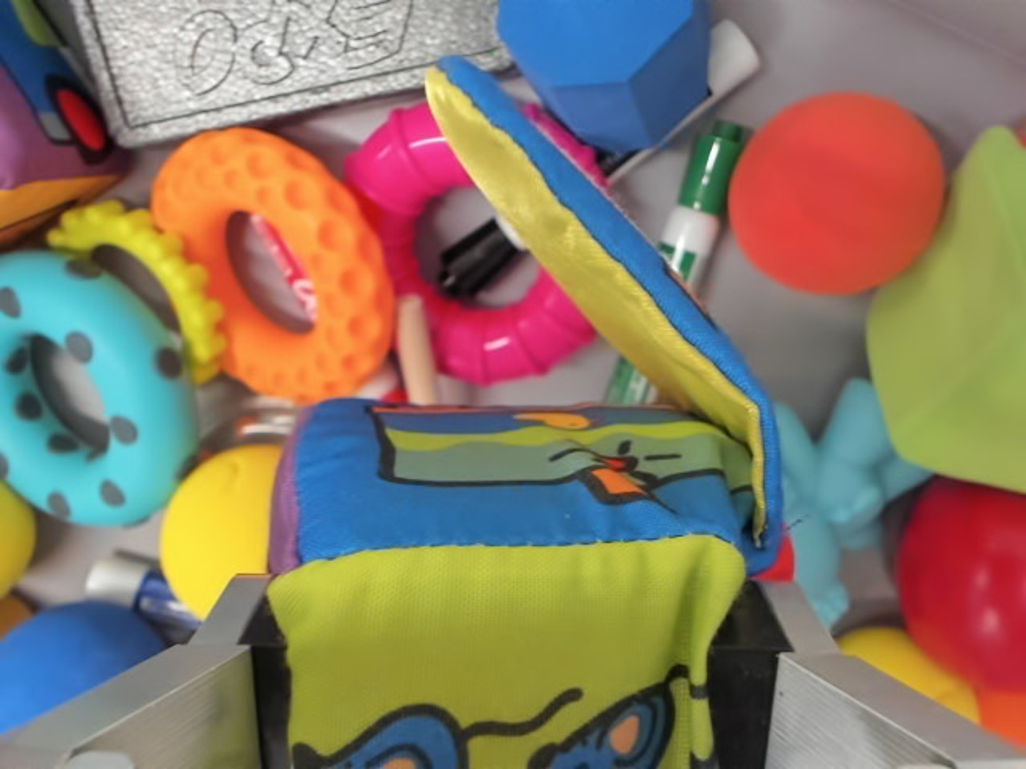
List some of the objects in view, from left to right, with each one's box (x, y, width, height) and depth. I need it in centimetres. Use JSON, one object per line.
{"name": "light blue rubber toy", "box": [0, 250, 197, 275], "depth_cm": 24.7}
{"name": "yellow ball", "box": [0, 594, 32, 45], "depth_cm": 32.6}
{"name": "yellow bumpy ring", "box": [46, 200, 180, 183], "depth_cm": 26.1}
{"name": "silver metal eraser", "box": [74, 0, 437, 146], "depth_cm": 24.7}
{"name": "orange textured ring", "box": [152, 128, 242, 274], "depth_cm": 23.9}
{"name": "yellow ball", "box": [160, 445, 122, 173], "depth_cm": 25.1}
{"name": "pink ring", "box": [345, 103, 261, 281], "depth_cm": 24.0}
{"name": "green whiteboard marker", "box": [606, 122, 139, 282], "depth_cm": 26.7}
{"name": "red ball", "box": [729, 93, 217, 202], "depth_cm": 22.7}
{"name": "light blue rubber toy", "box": [776, 380, 154, 246], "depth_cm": 27.2}
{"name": "yellow ball", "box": [838, 626, 142, 97], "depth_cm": 29.5}
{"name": "green faceted block", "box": [867, 128, 159, 364], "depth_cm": 22.8}
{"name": "red ball", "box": [896, 477, 130, 213], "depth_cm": 26.3}

